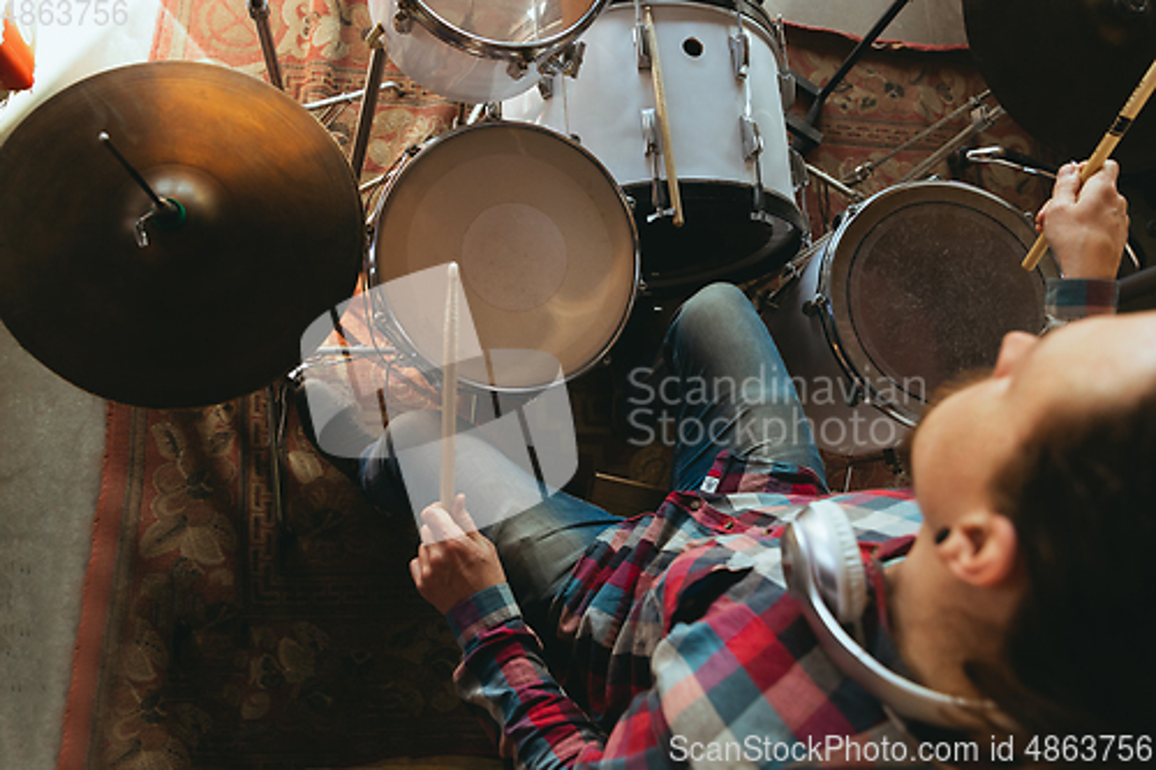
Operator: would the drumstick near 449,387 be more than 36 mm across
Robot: Nope.
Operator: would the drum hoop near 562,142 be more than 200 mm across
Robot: Yep.
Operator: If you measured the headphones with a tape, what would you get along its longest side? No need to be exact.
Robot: I'd say 204 mm.
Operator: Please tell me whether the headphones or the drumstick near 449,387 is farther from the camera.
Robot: The drumstick, it's more distant.
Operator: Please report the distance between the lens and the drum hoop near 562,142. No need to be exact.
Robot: The drum hoop near 562,142 sits about 1176 mm away.
